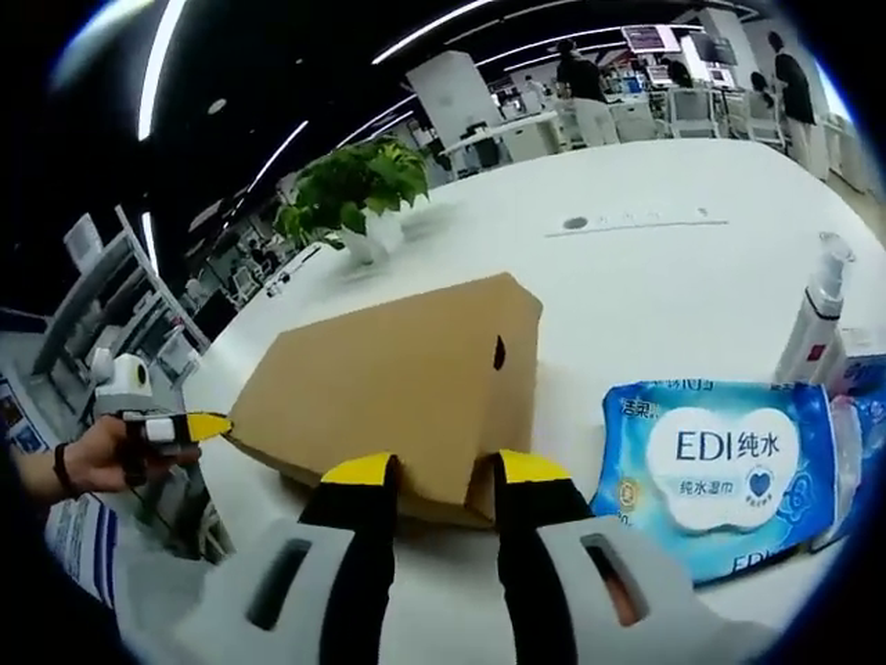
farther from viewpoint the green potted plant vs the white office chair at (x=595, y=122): the white office chair
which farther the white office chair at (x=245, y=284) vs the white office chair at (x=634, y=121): the white office chair at (x=245, y=284)
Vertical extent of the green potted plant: 25 centimeters
